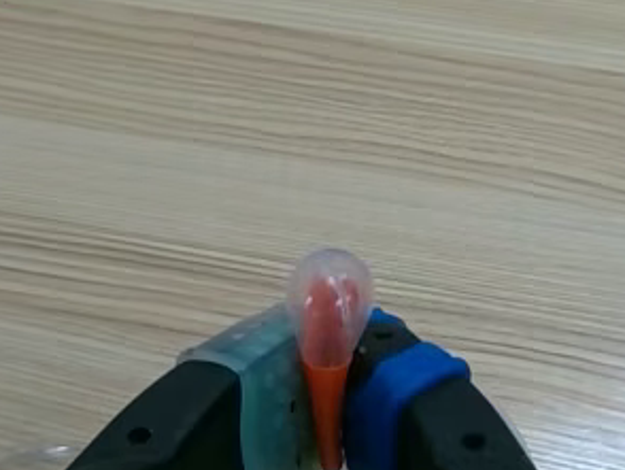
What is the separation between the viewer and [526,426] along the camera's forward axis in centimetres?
24.5

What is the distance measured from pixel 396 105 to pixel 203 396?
0.856 feet

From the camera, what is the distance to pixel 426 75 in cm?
35.2

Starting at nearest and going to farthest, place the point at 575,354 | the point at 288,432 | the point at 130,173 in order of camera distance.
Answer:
the point at 288,432 → the point at 575,354 → the point at 130,173

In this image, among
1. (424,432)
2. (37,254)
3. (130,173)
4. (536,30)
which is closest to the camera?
(424,432)

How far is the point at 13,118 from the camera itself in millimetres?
357

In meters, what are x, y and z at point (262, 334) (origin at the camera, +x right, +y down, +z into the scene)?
(-0.006, 0.013, 0.111)

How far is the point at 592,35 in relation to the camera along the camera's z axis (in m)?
0.36

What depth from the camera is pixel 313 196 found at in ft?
1.03

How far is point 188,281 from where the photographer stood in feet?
0.96

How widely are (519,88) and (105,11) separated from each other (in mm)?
190

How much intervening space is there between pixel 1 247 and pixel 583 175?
214mm

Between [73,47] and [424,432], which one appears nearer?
[424,432]

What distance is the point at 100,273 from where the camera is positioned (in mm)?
300

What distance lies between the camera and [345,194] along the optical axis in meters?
0.31

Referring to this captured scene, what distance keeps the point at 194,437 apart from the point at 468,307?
19.7 centimetres

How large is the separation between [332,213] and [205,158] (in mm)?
58

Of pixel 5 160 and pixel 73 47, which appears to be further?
pixel 73 47

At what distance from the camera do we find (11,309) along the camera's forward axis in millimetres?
293

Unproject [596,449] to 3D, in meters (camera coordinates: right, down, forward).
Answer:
(0.085, 0.064, 0.237)

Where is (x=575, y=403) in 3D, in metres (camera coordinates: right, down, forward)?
(0.081, 0.052, 0.248)

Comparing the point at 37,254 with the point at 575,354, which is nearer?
the point at 575,354

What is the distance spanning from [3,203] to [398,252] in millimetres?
149
